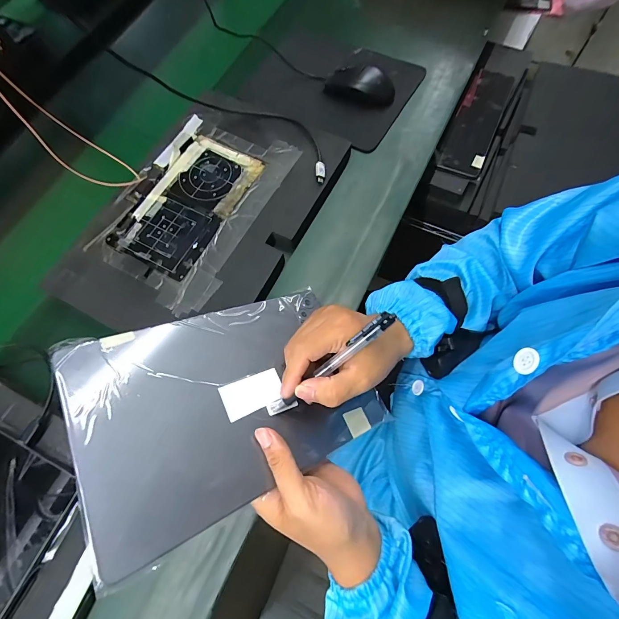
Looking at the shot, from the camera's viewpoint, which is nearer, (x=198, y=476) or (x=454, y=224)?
(x=198, y=476)

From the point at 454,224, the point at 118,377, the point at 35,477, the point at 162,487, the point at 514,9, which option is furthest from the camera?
the point at 514,9

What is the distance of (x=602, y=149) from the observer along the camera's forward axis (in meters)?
0.595

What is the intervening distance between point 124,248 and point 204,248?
107mm

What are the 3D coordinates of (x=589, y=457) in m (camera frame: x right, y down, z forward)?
(0.172, 0.091, 0.198)

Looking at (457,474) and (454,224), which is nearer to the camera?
(457,474)

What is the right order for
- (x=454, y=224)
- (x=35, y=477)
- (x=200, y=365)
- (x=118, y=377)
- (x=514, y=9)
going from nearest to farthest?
(x=118, y=377)
(x=200, y=365)
(x=35, y=477)
(x=454, y=224)
(x=514, y=9)

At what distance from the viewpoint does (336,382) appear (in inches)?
10.40

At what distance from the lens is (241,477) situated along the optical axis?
0.258 metres

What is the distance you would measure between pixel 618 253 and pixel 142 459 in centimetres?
37.6

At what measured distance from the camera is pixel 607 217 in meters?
0.235

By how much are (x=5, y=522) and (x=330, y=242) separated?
457mm

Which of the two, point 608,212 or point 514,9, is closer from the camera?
point 608,212

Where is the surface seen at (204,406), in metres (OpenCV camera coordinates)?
(-0.090, 0.083, 0.274)

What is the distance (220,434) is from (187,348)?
81mm

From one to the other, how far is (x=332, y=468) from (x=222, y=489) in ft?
0.345

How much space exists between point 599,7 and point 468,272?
4.086 ft

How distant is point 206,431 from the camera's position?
0.266 meters

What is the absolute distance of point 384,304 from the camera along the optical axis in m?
0.343

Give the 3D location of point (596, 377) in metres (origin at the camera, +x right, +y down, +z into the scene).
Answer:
(0.191, 0.045, 0.214)

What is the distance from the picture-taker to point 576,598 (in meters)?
0.179

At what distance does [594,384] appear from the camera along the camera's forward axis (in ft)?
0.706

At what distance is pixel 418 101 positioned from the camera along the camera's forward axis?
516 mm
